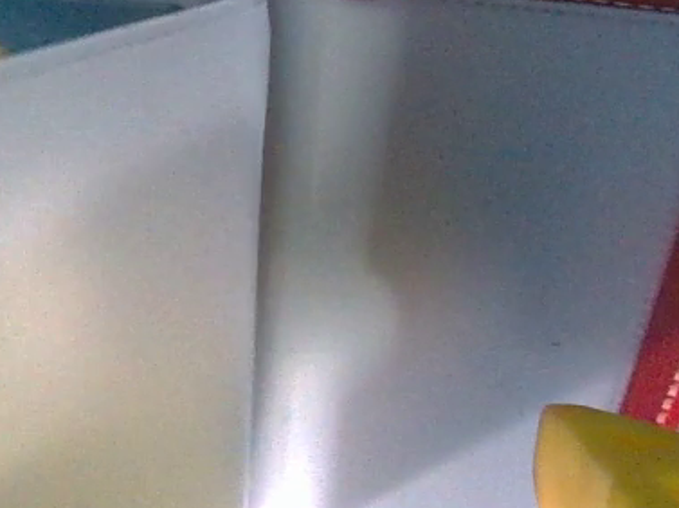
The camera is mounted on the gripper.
<question>How should the gripper move sideways to line up with the pale pocket leaf at [24, 303]: to the left or to the right?
[A] left
[B] right</question>
<answer>[A] left</answer>
<question>To steer the gripper away from the pale pocket leaf at [24, 303], which vertical direction in the image is correct?
[A] up
[B] down</question>
<answer>[B] down</answer>
